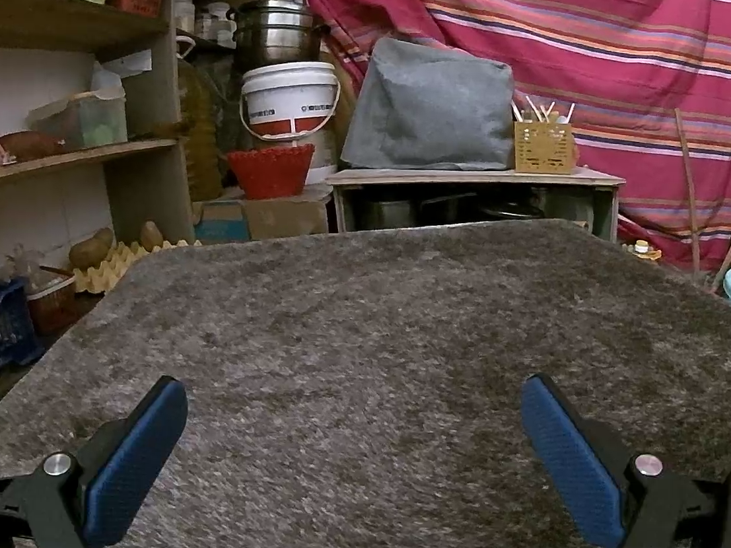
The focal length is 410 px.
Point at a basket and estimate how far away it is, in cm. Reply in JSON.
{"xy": [269, 173], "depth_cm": 96.6}
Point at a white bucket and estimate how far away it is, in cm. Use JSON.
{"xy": [290, 99], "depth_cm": 109.3}
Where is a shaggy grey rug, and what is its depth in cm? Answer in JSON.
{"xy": [352, 498], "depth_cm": 18.3}
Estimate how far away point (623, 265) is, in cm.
43.4
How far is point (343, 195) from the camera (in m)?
1.016
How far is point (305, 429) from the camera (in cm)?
23.8
